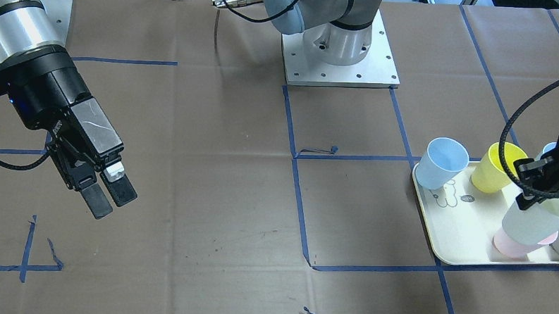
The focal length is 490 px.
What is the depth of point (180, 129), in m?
0.998
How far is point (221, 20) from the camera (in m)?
1.142
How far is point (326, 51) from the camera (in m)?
1.089
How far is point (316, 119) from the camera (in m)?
1.037
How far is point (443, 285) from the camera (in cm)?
86.4
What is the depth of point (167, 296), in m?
0.828
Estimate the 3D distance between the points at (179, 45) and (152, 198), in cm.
40.1
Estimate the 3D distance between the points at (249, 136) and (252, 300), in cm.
34.6
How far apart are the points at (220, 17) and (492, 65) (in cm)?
64.5
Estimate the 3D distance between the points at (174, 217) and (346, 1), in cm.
52.5
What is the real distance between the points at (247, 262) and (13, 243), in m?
0.413
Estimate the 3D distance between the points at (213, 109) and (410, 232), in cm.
46.0
